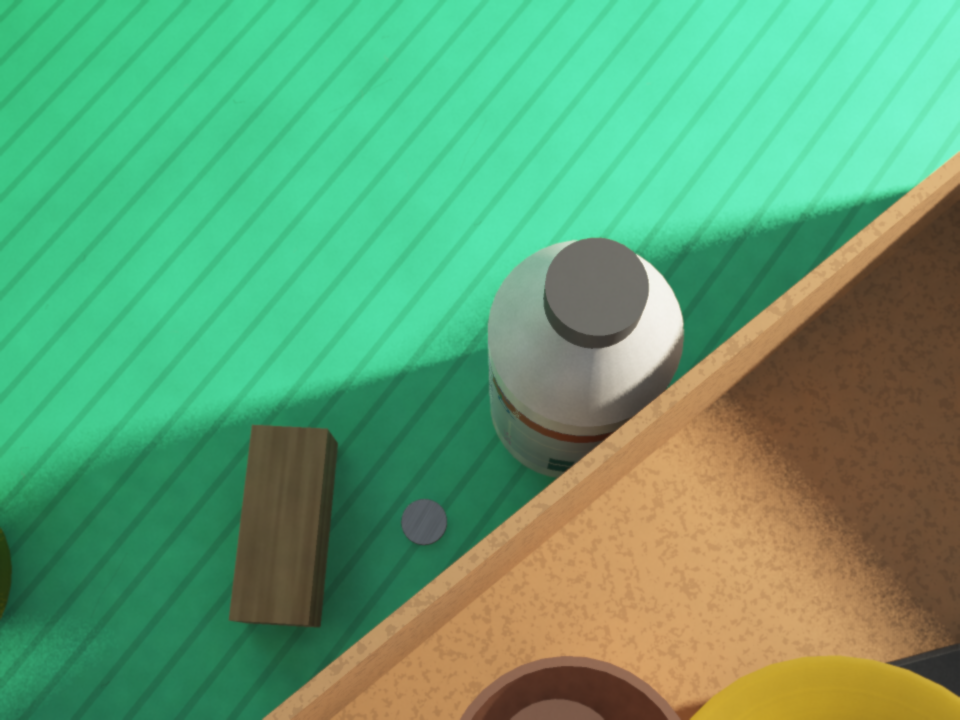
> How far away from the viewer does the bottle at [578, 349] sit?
31.7cm
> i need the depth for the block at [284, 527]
39.9cm
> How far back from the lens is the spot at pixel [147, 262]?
45.9cm
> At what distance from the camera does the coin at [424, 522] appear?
42.4cm
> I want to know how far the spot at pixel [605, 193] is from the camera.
46.5cm
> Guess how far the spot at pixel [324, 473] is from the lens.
40.7cm
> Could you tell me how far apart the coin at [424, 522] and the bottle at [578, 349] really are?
13.7cm
